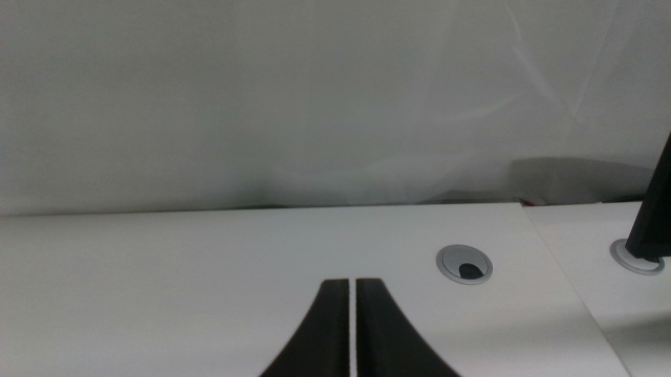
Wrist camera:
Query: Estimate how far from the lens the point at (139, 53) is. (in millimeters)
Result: about 451 millimeters
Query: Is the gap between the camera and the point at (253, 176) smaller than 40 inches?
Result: yes
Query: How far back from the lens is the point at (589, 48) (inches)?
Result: about 21.7 inches
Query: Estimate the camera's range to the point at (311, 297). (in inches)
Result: about 17.9 inches
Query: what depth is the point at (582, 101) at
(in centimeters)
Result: about 59.3 centimeters
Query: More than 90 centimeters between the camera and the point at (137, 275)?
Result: no
